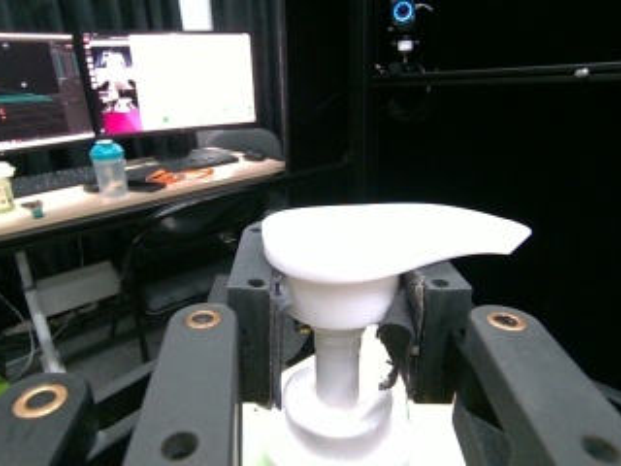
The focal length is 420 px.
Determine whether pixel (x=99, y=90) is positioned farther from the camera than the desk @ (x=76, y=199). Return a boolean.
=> true
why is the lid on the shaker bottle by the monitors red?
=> It isn't red, the bottle's lid is teal blue.
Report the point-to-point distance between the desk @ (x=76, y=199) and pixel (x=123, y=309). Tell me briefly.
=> Between the desk @ (x=76, y=199) and pixel (x=123, y=309), the distance is 0.93 m.
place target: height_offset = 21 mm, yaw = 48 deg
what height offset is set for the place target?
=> The height offset is set to 21 mm.
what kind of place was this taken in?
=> A dark indoor lab or workspace
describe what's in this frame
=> Dark gripper jaws are around a white pump-style top with a long spout, with monitors, a keyboard and a clear bottle on a desk in the background.
